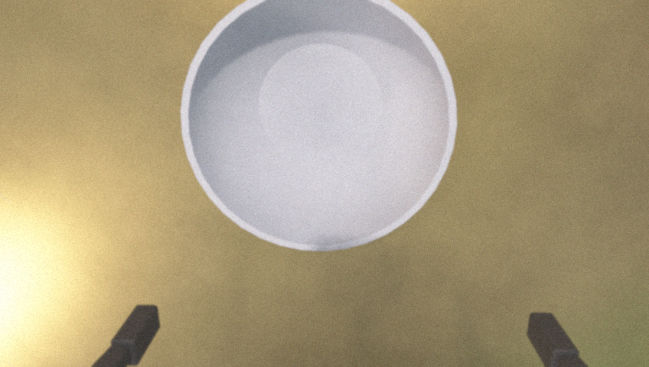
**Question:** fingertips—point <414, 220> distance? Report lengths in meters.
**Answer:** 0.137m

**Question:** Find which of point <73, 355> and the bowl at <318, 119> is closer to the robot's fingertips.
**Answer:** The bowl

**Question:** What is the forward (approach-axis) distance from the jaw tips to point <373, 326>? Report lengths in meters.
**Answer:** 0.130m

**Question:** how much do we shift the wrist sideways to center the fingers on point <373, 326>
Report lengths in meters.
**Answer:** Right: 0.020m

